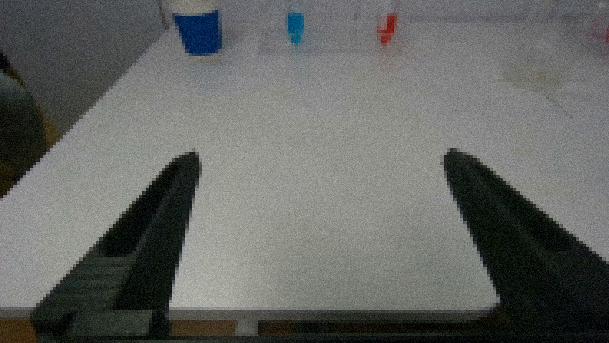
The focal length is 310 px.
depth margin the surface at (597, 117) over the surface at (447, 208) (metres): 0.104
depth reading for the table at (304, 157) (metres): 0.325
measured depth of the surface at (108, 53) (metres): 0.738
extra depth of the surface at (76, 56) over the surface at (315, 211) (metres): 0.476
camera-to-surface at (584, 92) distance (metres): 0.425
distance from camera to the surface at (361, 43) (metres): 0.520
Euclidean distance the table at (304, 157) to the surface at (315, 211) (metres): 0.074
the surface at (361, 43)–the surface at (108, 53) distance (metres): 0.617
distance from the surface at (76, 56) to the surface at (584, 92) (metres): 1.018
